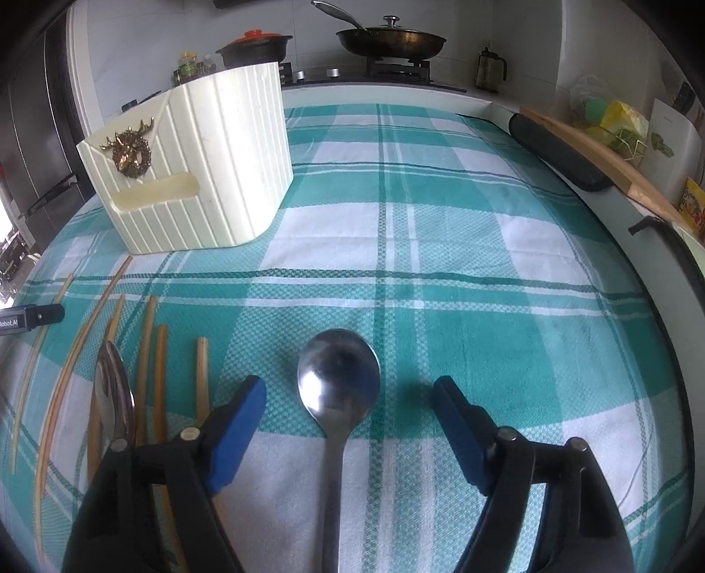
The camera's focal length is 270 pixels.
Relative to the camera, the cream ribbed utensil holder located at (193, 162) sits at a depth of 12.9 centimeters.
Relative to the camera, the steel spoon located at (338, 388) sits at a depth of 10.9 centimeters.
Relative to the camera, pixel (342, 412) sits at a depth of 10.8 centimeters.
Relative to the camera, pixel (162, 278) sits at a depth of 17.1 centimeters.
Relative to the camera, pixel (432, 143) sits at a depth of 31.6 centimeters.
